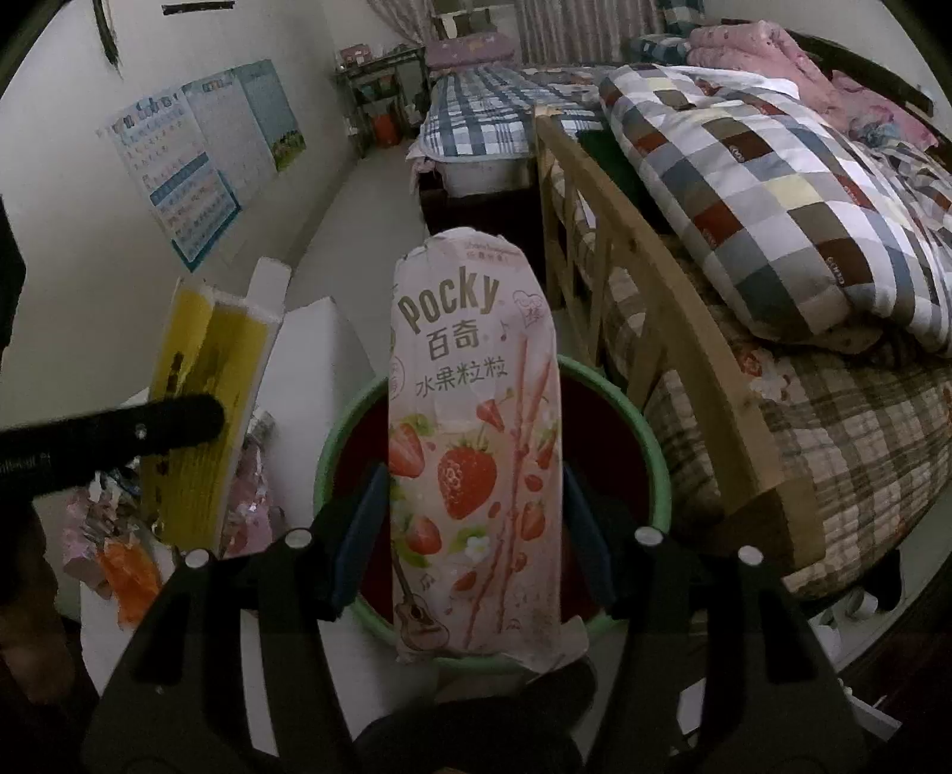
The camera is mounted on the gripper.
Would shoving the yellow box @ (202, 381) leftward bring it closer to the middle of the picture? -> no
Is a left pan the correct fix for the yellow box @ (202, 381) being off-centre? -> yes
